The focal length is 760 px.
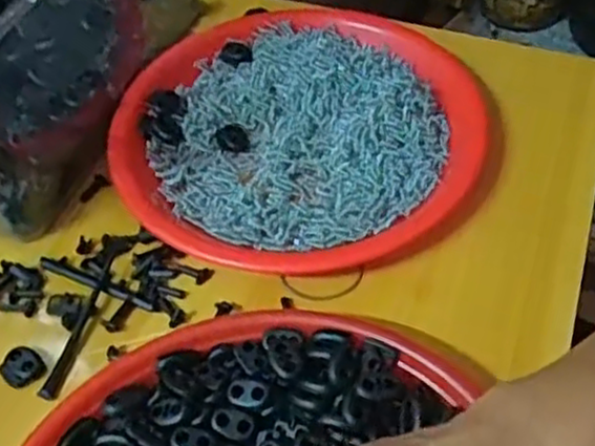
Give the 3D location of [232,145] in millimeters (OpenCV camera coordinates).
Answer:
(-41, -49, 484)

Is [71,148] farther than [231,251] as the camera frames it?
Yes

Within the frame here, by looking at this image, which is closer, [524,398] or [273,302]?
[524,398]

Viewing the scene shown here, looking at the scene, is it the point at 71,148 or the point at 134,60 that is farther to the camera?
the point at 134,60

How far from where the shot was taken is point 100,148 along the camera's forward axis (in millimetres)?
482

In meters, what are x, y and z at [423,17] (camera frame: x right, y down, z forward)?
(0.208, -0.341, 1.226)

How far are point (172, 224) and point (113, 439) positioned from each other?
12.5 centimetres

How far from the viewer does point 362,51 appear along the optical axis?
51.7 centimetres

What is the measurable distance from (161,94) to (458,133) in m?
0.194

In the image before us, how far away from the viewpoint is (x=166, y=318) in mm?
414

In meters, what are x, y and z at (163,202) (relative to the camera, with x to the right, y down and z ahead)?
(-0.079, -0.013, 0.456)

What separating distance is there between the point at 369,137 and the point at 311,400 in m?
0.174

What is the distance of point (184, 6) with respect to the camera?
574 millimetres

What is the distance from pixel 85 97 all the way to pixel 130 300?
0.144m

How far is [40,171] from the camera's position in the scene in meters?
0.450

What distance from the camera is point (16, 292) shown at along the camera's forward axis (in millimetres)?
434

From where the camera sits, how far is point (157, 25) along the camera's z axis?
551mm

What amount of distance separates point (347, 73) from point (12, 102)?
205mm

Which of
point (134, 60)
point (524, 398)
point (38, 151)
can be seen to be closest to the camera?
point (524, 398)

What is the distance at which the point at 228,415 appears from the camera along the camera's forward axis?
0.360 meters

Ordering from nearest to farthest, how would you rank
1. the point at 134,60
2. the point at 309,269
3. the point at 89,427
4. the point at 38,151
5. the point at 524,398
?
the point at 524,398
the point at 89,427
the point at 309,269
the point at 38,151
the point at 134,60

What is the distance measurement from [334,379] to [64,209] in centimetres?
20.9

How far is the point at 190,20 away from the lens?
0.570 m
